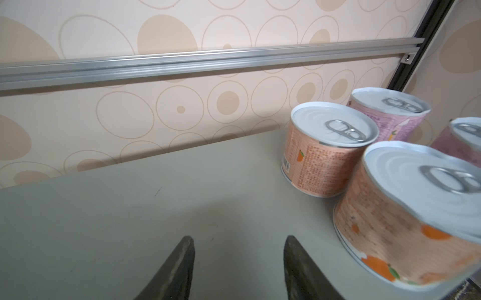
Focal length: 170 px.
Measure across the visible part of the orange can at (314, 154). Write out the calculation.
Real size ≈ 9.6 cm
Edge pixels: (294, 186), (346, 106)
Size in the image = √((346 − 294)² + (186 − 106)²) = 95 px
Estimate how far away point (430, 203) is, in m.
0.091
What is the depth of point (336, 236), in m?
0.141
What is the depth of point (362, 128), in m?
0.152
